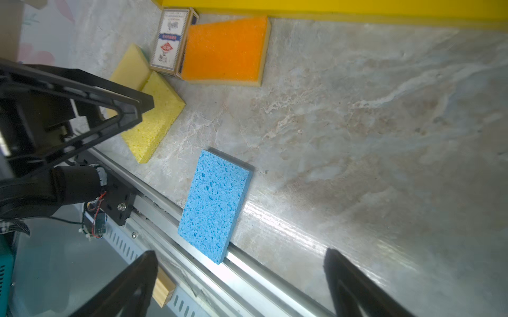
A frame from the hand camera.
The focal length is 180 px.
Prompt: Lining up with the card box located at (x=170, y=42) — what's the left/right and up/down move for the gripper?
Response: 100 mm to the left, then 113 mm up.

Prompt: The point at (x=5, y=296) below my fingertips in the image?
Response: Yes.

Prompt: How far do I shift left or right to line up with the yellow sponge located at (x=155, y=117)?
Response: 129 mm to the left.

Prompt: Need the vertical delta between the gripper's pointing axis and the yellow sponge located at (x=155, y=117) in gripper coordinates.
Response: 16 mm up.

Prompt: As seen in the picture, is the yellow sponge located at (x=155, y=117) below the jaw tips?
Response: No.

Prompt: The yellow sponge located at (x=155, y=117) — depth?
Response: 276 mm.

